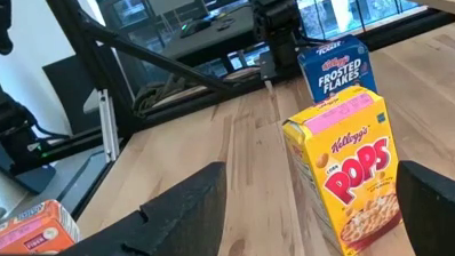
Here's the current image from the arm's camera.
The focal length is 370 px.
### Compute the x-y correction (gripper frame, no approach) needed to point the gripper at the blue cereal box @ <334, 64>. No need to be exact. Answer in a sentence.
The in-plane displacement from the gripper axis to the blue cereal box @ <334, 64> amounts to 0.05 m to the right and 0.04 m down.

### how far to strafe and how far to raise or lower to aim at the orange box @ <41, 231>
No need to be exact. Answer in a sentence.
You'd go 0.19 m to the left and 0.13 m down.

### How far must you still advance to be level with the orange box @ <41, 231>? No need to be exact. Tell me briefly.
0.13 m.

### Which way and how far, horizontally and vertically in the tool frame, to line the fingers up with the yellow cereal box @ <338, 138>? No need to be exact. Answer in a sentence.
The in-plane displacement from the gripper axis to the yellow cereal box @ <338, 138> amounts to 0.03 m to the right and 0.06 m down.

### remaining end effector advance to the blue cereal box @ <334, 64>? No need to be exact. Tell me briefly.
Approx. 0.31 m.

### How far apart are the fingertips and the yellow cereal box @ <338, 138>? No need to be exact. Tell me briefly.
0.17 m in a straight line.

